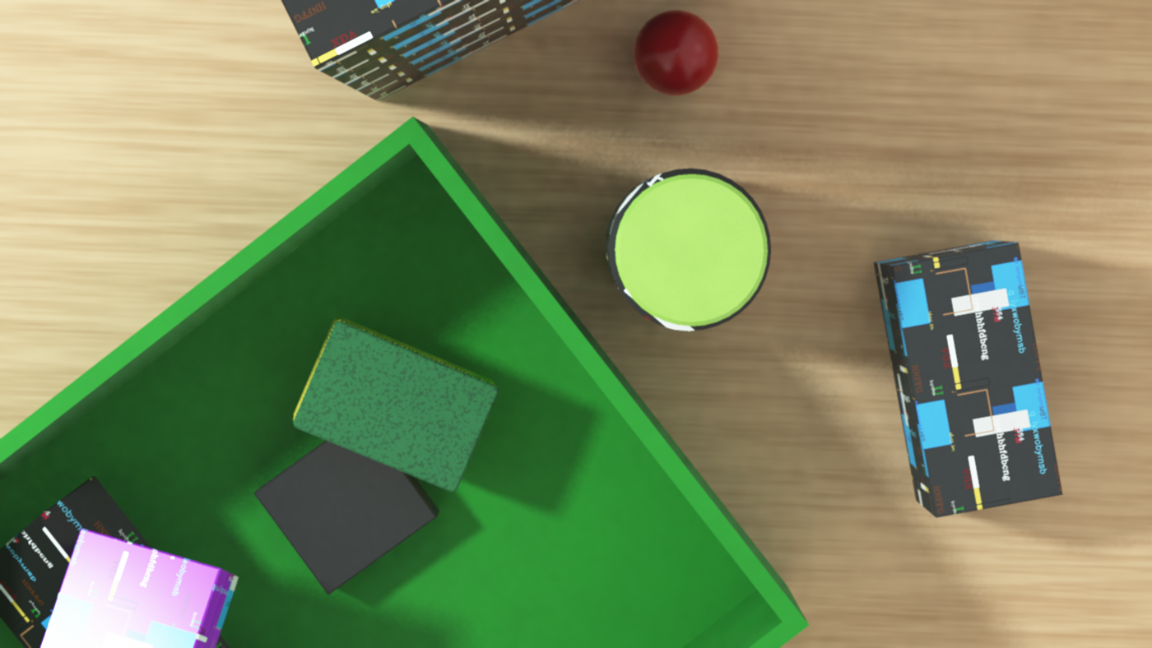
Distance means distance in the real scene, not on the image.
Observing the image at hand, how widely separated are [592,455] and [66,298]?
280 mm

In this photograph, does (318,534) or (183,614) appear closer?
(183,614)

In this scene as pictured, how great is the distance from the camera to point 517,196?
1.293 m

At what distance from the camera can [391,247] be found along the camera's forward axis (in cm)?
129.2

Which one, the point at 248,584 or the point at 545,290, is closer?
the point at 545,290

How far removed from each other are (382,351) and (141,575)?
0.519ft

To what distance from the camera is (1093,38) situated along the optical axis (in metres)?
1.290

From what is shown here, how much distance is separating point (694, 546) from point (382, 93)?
0.280 m

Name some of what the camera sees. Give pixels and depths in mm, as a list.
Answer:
- sponge [395, 404]: 1235 mm

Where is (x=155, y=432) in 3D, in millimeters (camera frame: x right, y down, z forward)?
(-215, 56, 1296)

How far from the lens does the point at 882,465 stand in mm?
1300

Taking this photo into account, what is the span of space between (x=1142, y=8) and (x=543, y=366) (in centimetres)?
35.5

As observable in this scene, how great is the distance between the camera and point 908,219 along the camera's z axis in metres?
1.294

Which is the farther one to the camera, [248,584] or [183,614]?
[248,584]

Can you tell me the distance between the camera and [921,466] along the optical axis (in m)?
1.250

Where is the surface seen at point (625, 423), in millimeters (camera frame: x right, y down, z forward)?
(25, 51, 1296)

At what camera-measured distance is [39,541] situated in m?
1.216

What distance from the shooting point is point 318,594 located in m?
1.300
